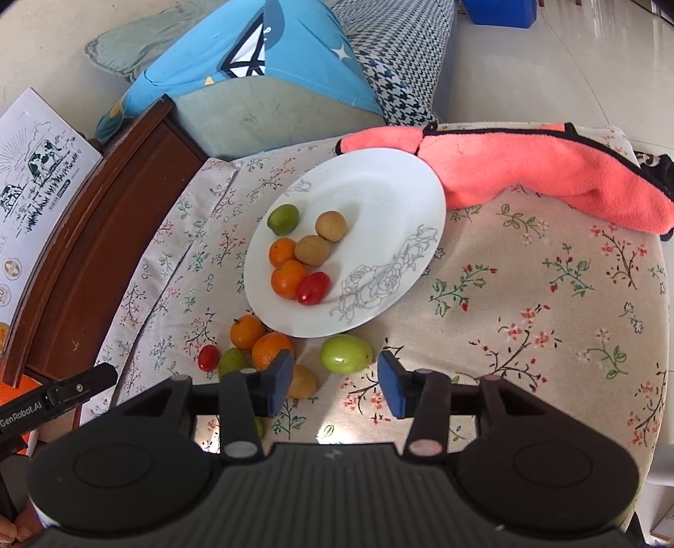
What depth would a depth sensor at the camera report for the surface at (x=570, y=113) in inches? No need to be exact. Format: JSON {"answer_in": 24}
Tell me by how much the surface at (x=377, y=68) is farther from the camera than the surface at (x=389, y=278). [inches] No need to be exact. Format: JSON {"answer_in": 6}
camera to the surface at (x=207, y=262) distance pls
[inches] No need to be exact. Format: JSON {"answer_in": 15}
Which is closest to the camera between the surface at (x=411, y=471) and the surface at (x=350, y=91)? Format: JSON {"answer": "surface at (x=411, y=471)"}
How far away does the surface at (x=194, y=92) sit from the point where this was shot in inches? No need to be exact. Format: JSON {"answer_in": 15}
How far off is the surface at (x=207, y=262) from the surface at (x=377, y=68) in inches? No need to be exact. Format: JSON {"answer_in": 14}
